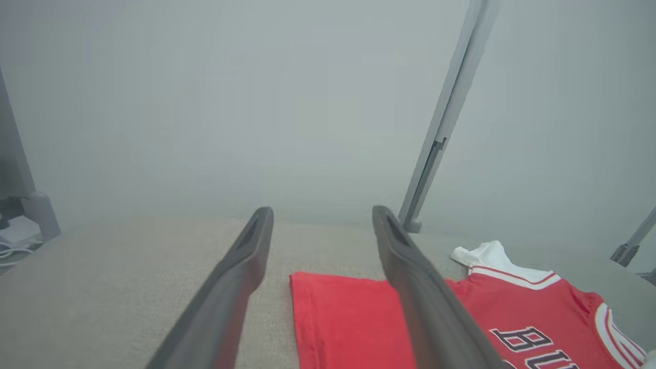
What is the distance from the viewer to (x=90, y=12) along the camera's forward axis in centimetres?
45.9

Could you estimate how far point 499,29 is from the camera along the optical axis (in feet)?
1.930

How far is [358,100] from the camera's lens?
616mm

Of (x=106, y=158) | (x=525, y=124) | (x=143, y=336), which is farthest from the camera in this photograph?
(x=525, y=124)

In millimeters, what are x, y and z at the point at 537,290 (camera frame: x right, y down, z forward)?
(309, 143, 359)

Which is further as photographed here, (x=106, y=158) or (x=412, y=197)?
(x=412, y=197)

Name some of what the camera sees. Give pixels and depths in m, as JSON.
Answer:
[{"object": "grey metal post", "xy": [440, 139], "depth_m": 0.704}, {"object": "garment", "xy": [349, 312], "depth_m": 0.266}]

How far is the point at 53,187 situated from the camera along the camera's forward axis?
595 mm

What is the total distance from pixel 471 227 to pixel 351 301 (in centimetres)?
73.3

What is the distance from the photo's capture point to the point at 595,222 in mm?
897

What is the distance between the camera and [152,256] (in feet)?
1.027

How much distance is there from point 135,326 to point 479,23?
834 millimetres

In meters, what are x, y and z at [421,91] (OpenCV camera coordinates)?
(0.232, -0.257, 0.629)

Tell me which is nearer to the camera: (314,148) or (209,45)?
(209,45)

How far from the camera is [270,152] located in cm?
63.9

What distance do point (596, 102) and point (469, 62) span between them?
17.23 inches

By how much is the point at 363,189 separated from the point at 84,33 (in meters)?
0.713

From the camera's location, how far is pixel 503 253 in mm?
430
